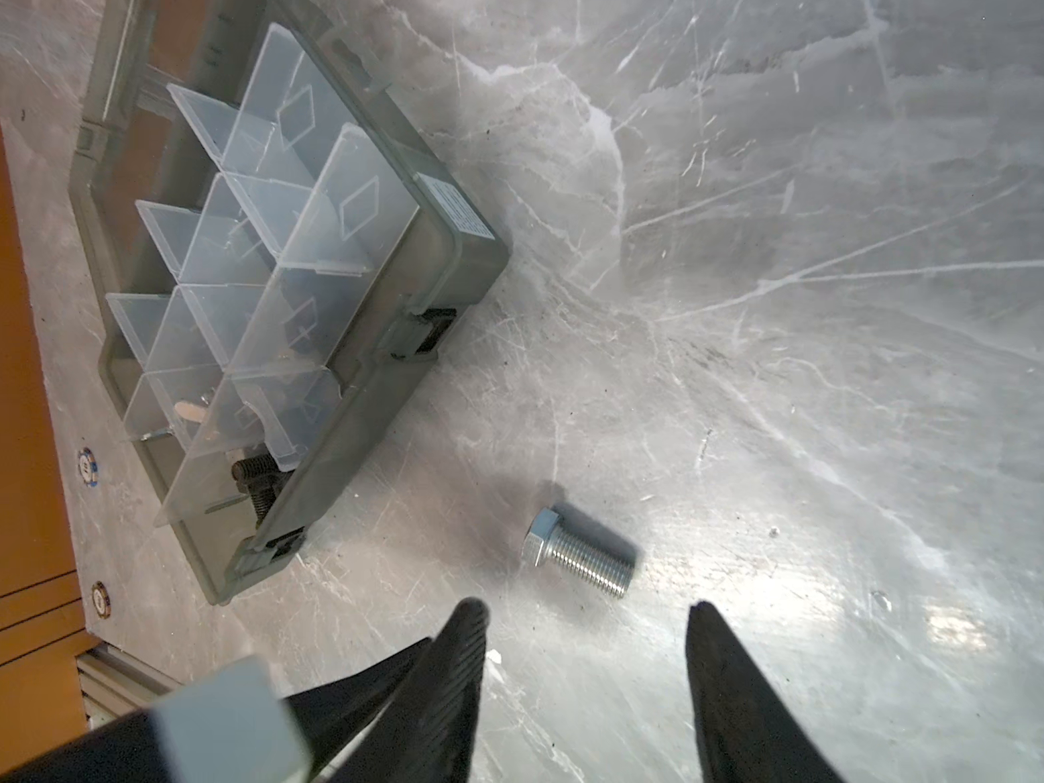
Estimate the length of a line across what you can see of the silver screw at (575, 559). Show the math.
Physical size ≈ 4.9 cm
Endpoints: (530, 528), (624, 594)
Apparent size = √((624 - 530)² + (594 - 528)²) = 115 px
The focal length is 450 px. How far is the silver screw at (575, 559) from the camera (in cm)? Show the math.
Depth = focal length · physical size / apparent size = 450 · 4.9 / 115 = 19.2 cm
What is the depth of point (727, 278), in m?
0.178
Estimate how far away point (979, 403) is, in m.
0.147
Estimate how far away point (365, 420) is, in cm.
23.8
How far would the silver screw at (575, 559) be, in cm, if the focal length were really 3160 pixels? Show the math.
Depth = focal length · physical size / apparent size = 3160 · 4.9 / 115 = 134.6 cm
